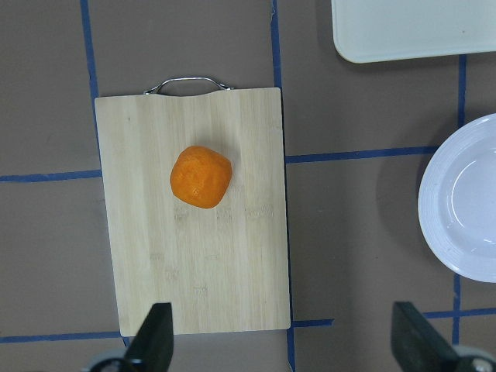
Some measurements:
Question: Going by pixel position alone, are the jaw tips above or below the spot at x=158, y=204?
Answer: below

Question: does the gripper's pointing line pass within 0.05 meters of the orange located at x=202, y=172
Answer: no

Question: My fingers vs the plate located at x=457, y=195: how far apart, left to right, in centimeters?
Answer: 26.3 centimeters right

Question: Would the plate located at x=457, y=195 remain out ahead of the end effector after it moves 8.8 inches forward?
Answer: yes

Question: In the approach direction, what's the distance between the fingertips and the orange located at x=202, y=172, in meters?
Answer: 0.254 meters

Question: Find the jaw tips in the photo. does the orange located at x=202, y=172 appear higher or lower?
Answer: higher

